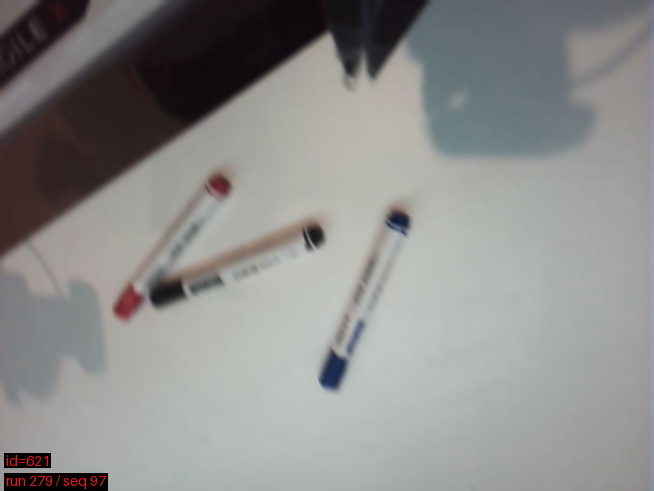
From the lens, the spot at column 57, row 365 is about 0.415 meters away.
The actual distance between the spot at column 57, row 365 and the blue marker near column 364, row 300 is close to 0.289 meters.
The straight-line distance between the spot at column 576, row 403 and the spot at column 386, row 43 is 0.327 meters.
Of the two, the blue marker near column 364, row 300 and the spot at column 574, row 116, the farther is the blue marker near column 364, row 300.
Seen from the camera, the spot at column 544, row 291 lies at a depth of 0.304 meters.
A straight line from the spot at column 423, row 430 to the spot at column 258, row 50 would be 0.298 meters long.
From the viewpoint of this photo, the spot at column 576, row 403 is 0.324 meters away.
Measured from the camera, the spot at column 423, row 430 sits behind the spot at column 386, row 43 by 0.272 meters.
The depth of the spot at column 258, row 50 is 0.298 meters.
